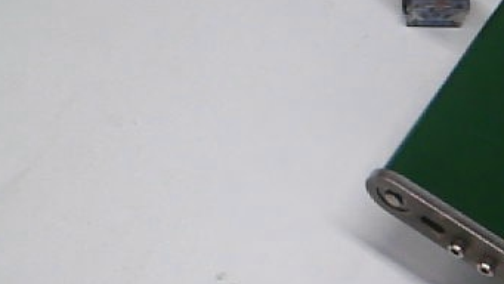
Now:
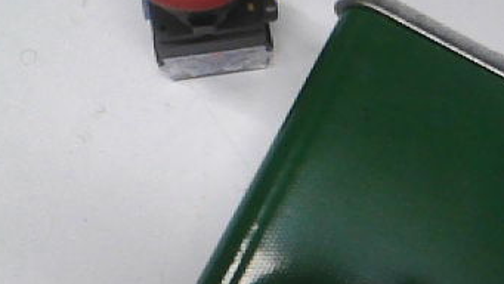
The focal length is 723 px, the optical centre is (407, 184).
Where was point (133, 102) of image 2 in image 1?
[383, 34]
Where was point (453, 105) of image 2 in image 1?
out of view
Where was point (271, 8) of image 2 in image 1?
out of view
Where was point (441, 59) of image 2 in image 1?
out of view
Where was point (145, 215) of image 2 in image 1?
[387, 92]
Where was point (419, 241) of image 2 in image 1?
out of view
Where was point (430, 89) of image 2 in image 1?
out of view
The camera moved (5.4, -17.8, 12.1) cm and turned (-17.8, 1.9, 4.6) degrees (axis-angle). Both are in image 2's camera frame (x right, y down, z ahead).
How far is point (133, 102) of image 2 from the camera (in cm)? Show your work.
Same point in image 1: (383, 34)
Lens distortion: small
Corrected for the turn = (383, 34) rotated by (17.8, -1.9, -4.6) degrees = (331, -222)
Parallax in y = -222 - 102 = -324 px
Pixels from centre = -222 - 184 = -406 px
Depth = (focal length × move down - pixels from centre × move ahead) / parallax = (723 × (-17.8) - (-406) × 12.1) / (-324) = (-12869.4 - (-4912.6)) / (-324) = -7956.8 / (-324) = 24.6 cm
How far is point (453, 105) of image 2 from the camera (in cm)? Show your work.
Same point in image 1: out of view, so can't triangulate
Depth ≈ 19.2 cm
